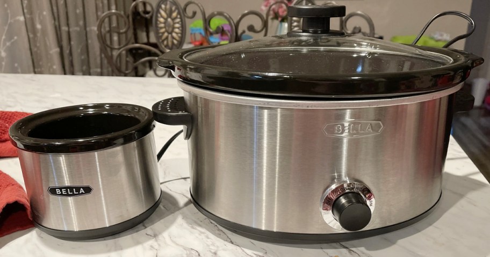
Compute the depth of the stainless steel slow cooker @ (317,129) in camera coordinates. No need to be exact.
51 centimetres
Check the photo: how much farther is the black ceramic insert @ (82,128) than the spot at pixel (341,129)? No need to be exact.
13 centimetres
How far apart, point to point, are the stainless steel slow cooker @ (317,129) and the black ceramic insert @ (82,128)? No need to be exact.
30 centimetres
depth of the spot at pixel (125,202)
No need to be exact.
58 centimetres
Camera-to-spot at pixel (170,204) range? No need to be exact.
67 centimetres
